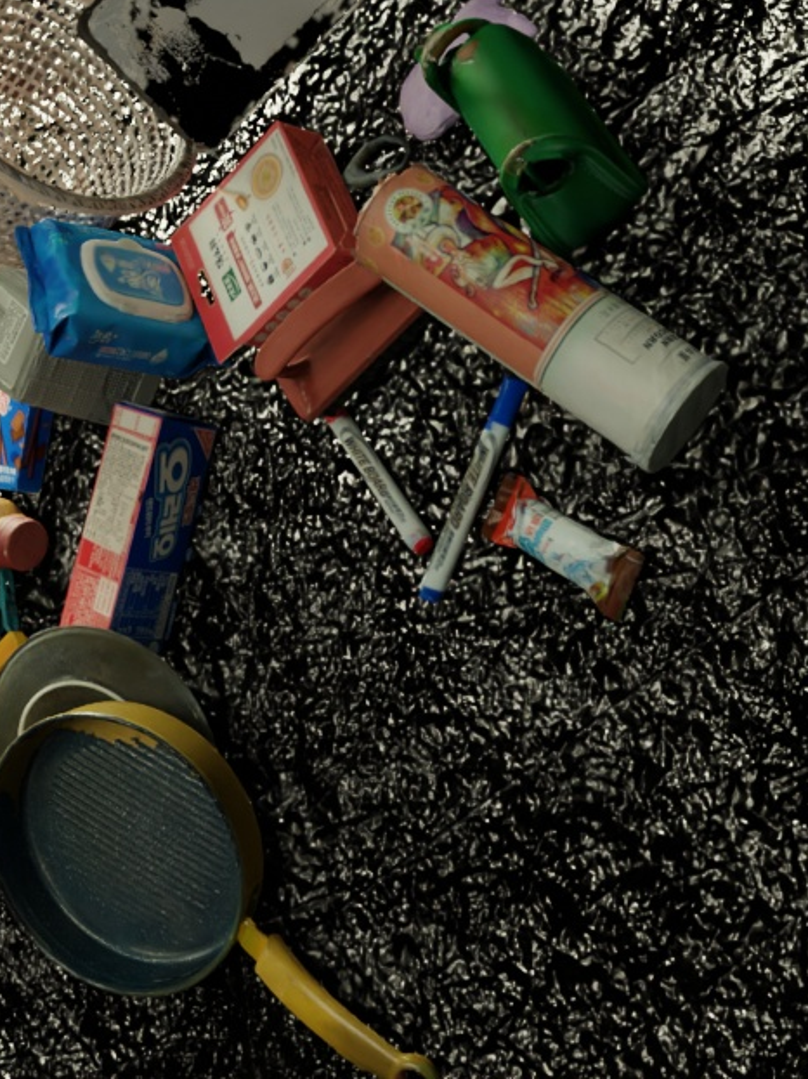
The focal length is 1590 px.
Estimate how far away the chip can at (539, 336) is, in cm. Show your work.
Opposite edges: (364, 206), (697, 426)
True size across the view ~ 22.2 cm
Size in pixels = sqrt((697 - 364)**2 + (426 - 206)**2) = 399 px
Depth = focal length * true size / size in pixels = 1590 * 22.2 / 399 = 88.5 cm
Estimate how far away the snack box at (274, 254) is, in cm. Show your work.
Opposite edges: (191, 296), (337, 168)
True size across the view ~ 13.1 cm
Size in pixels = sqrt((337 - 191)**2 + (296 - 168)**2) = 194 px
Depth = focal length * true size / size in pixels = 1590 * 13.1 / 194 = 107.4 cm
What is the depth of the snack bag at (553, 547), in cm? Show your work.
Opposite edges: (493, 497), (634, 588)
True size across the view ~ 9.7 cm
Size in pixels = sqrt((634 - 493)**2 + (588 - 497)**2) = 168 px
Depth = focal length * true size / size in pixels = 1590 * 9.7 / 168 = 91.8 cm
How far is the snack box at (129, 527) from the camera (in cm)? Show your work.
Opposite edges: (168, 414), (113, 629)
True size across the view ~ 15.7 cm
Size in pixels = sqrt((168 - 113)**2 + (629 - 414)**2) = 222 px
Depth = focal length * true size / size in pixels = 1590 * 15.7 / 222 = 112.4 cm
